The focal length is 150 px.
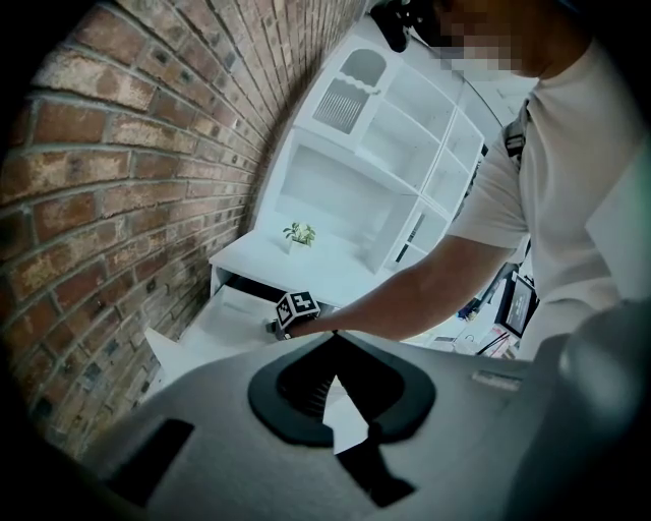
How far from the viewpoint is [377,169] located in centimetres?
66.1

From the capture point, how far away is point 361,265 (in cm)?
89.8

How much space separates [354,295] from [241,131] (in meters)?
0.728

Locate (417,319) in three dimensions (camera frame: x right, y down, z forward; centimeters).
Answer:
(14.0, 9.5, 21.3)

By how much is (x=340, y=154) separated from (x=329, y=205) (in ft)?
1.086

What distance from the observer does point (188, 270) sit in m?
0.441

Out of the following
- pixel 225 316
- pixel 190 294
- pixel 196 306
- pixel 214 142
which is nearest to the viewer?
pixel 214 142

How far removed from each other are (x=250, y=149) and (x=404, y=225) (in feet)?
2.727

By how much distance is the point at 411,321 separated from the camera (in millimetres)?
216

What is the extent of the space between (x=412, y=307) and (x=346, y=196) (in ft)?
2.848

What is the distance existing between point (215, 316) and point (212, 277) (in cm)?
12.4

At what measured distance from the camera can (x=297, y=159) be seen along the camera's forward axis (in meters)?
0.811

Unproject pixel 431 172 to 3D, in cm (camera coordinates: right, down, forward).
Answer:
(54.3, -45.5, 65.5)

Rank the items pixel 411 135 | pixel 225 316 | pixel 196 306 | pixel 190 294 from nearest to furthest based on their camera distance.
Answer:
1. pixel 225 316
2. pixel 190 294
3. pixel 196 306
4. pixel 411 135

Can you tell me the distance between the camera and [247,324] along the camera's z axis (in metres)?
0.452

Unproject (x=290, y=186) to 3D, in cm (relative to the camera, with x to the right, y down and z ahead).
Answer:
(-23.4, -44.4, 87.7)

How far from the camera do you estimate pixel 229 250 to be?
1.481ft

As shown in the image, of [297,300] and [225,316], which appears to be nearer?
[297,300]

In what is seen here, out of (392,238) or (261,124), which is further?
(392,238)

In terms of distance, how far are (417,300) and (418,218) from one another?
107.7cm

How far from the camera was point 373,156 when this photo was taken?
815mm

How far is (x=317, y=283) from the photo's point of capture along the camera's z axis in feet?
1.696
